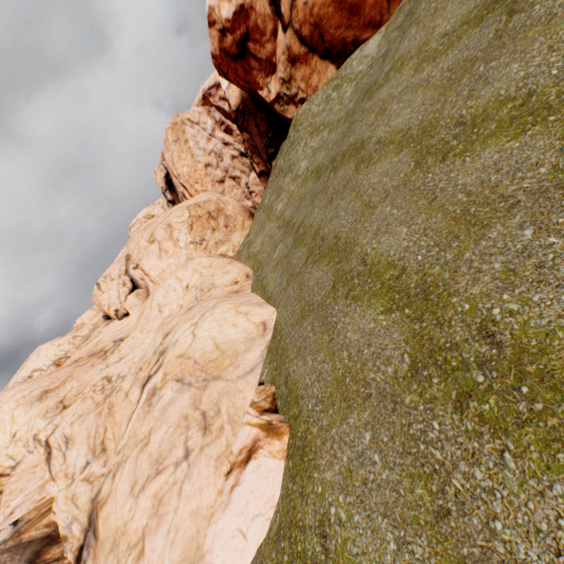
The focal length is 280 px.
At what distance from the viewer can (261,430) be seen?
18.0 feet

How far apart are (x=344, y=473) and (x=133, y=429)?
25.8 ft

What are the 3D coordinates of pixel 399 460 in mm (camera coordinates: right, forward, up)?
(1322, 3170, -2006)

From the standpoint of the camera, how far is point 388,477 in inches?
125

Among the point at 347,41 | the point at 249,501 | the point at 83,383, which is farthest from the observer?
the point at 83,383

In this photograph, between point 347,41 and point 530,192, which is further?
point 347,41

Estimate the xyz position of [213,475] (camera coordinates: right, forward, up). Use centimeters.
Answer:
(-160, 660, -453)

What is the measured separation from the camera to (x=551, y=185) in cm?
324

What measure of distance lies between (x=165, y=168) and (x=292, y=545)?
84.6m

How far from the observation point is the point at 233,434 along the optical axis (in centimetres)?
714

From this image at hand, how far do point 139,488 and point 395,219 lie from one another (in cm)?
889

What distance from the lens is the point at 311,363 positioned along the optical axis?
559 centimetres

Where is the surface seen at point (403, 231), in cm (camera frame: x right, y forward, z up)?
(223, 520, 93)

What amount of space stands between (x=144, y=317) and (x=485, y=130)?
19643mm

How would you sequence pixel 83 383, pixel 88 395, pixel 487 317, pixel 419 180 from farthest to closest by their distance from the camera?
pixel 83 383 > pixel 88 395 > pixel 419 180 > pixel 487 317

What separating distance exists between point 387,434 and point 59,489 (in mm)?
11325

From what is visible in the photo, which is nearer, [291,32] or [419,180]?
[419,180]

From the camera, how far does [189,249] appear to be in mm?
26469

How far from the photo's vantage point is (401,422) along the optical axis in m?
3.38

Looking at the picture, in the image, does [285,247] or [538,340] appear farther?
[285,247]

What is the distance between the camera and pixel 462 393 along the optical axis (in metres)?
2.95

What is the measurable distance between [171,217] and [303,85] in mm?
16411

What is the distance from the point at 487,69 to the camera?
5328mm
